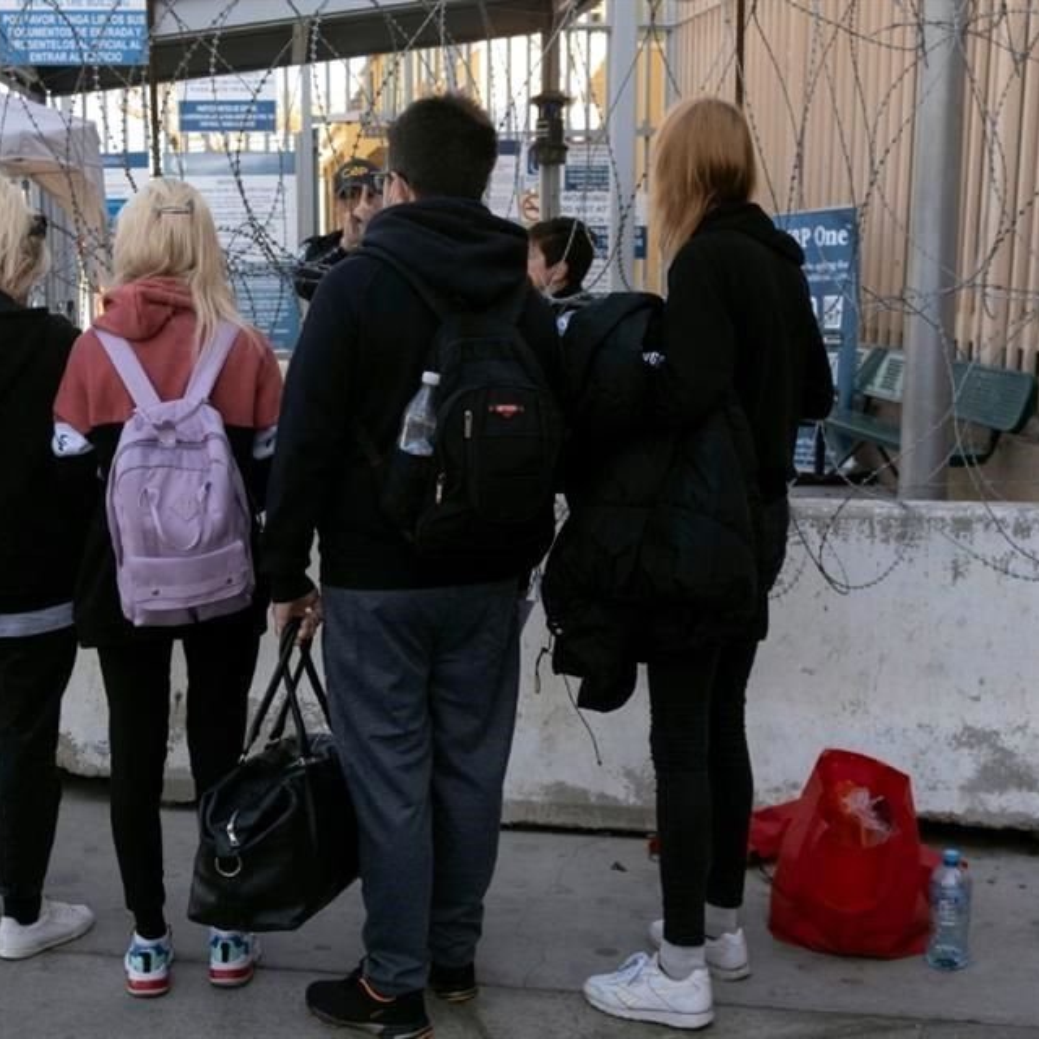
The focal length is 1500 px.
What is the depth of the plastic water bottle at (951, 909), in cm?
343.9
